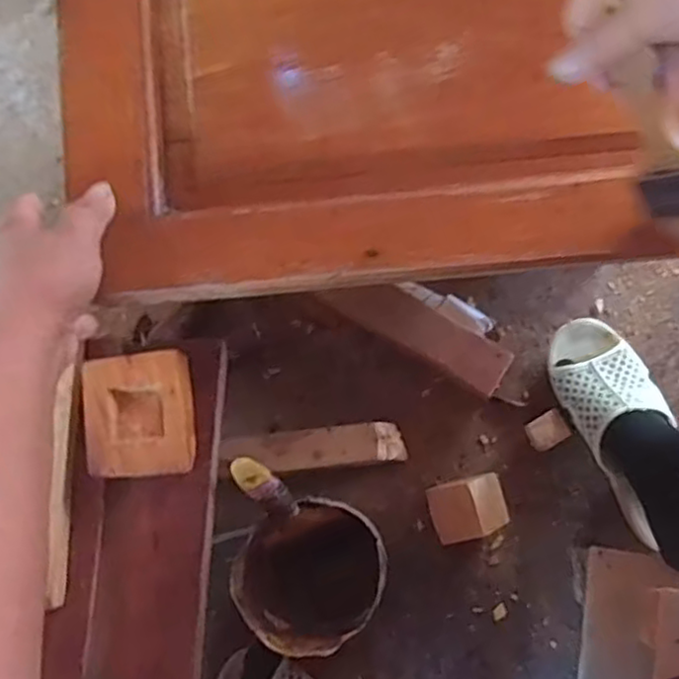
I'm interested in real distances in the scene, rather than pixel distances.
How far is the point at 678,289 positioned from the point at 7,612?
641 mm

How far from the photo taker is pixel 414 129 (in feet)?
1.622

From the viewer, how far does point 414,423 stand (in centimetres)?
66.9

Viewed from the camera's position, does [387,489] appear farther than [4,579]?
Yes

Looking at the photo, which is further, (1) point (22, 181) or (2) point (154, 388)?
(1) point (22, 181)

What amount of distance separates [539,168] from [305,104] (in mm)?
173

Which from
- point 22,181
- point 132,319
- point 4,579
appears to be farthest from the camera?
point 22,181

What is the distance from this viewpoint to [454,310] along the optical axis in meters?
0.679

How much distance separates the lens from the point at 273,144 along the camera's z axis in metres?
0.502

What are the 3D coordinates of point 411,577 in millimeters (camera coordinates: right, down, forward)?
(70, 226, 626)

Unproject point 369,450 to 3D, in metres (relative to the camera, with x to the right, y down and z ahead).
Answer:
(0.030, 0.103, 0.619)

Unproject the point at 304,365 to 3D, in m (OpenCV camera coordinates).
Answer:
(-0.031, 0.027, 0.684)

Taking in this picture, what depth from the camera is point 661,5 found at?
11.92 inches

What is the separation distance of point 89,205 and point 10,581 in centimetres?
22.4

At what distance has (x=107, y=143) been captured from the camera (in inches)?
19.74

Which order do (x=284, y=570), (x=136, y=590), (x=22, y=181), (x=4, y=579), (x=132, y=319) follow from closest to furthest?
(x=4, y=579) < (x=136, y=590) < (x=284, y=570) < (x=132, y=319) < (x=22, y=181)

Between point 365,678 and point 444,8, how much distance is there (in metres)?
0.562

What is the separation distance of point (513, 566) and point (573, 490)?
0.307 ft

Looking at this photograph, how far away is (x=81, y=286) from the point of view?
37.8 centimetres

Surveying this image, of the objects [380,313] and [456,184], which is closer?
[456,184]

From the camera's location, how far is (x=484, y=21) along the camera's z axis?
19.30 inches

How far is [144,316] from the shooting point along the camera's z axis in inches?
27.13

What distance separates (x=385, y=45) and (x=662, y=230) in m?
0.238
